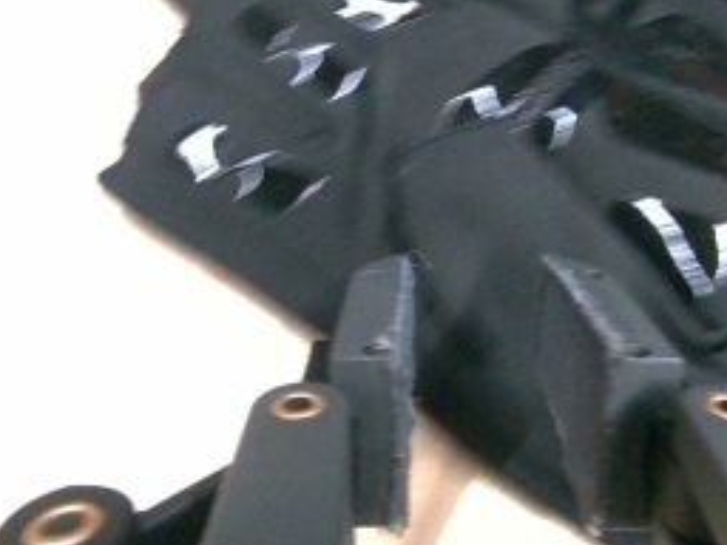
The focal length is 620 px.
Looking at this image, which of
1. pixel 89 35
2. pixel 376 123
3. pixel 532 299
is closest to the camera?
pixel 532 299

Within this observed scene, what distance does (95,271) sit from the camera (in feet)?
0.447

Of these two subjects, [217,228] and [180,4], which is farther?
[180,4]

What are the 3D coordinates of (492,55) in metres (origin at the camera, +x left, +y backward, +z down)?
(-0.033, -0.153, -0.055)

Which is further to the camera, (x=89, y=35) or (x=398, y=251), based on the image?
(x=89, y=35)

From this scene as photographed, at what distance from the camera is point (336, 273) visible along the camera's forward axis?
4.83 inches

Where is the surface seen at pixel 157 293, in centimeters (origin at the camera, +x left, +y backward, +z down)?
(4.3, -13.4, 0.4)

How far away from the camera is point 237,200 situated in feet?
0.423

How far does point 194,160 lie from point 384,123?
0.042 meters

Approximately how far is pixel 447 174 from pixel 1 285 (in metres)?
0.095

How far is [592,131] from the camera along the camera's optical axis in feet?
0.469

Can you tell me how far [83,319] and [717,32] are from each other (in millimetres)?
177

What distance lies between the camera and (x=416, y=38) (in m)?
0.155

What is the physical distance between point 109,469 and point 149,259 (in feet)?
0.141

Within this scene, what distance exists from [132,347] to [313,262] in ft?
0.135

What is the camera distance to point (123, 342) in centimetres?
13.0

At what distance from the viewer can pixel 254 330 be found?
127mm

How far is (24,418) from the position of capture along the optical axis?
0.124 m

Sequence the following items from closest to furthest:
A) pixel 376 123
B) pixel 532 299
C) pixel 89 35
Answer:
pixel 532 299, pixel 376 123, pixel 89 35

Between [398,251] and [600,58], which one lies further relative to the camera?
[600,58]

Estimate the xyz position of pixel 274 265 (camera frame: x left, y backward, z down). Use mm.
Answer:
(17, -123, -1)

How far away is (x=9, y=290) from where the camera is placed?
134 mm
